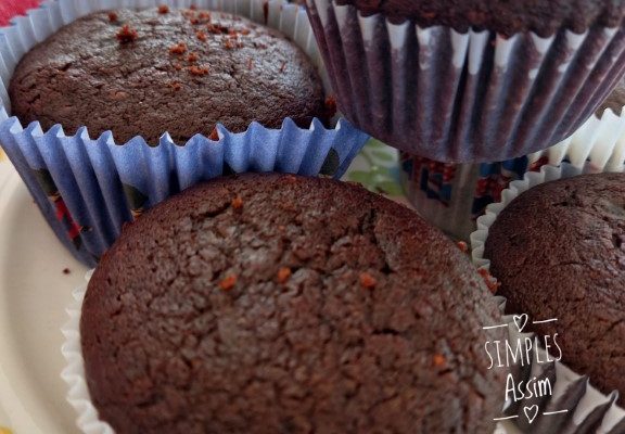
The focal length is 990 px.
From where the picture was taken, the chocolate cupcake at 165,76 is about 20.0 cm away.
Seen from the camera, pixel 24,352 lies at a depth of 19.6 cm.
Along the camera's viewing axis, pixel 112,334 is 16.7 cm out.
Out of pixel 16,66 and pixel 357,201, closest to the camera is pixel 357,201.
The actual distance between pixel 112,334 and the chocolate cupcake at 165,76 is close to 5.8 cm.
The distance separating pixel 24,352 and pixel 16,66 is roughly 6.1 cm.
